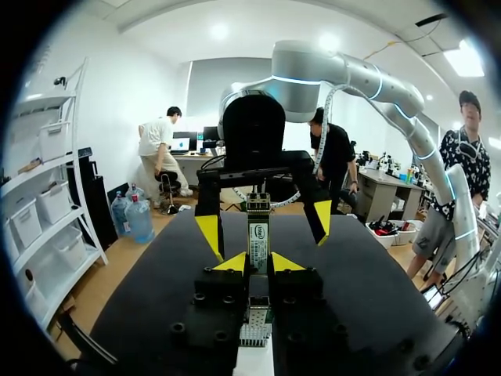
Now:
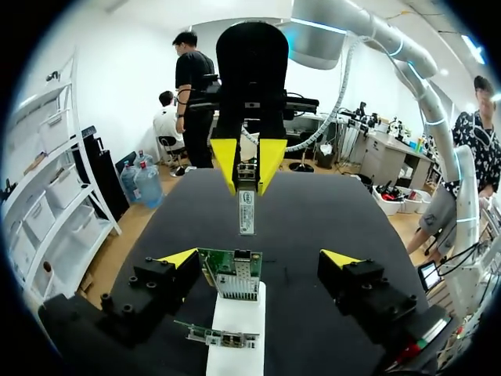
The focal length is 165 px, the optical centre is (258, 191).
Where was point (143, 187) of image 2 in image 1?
[133, 221]
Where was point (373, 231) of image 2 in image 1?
[375, 266]
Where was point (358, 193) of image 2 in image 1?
[357, 229]
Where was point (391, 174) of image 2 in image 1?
[383, 209]
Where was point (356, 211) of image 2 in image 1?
[356, 248]
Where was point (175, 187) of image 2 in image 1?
[169, 224]
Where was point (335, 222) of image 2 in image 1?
[337, 261]
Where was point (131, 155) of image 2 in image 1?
[124, 186]
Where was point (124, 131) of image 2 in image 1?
[119, 160]
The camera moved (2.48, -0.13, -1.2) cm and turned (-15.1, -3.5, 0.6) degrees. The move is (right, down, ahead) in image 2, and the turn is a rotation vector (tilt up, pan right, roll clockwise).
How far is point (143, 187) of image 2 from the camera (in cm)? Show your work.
In image 1: (133, 221)
Lens distortion: too large to triangulate
Depth by eye ~ 139.5 cm
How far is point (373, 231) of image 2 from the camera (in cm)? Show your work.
In image 1: (375, 266)
Lens distortion: too large to triangulate
Depth by eye ~ 35.4 cm
